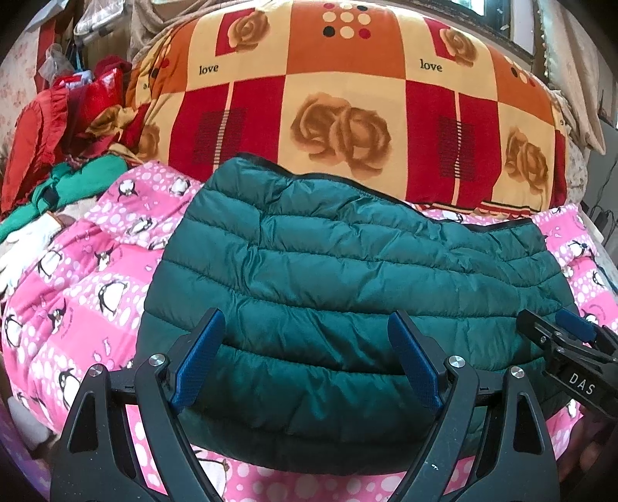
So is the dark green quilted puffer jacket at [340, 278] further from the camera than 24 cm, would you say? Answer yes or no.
No
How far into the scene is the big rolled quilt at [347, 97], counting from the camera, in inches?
In camera coordinates, the big rolled quilt at [347, 97] has a depth of 15.9 in.
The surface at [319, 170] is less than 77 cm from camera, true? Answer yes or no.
Yes
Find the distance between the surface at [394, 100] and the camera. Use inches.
The camera is separated from the surface at [394, 100] by 15.5 in.
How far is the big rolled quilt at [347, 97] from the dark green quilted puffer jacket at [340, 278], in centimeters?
The Euclidean distance from the big rolled quilt at [347, 97] to the dark green quilted puffer jacket at [340, 278] measures 42.1 cm.
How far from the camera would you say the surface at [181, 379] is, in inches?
The surface at [181, 379] appears at a camera distance of 2.5 in.
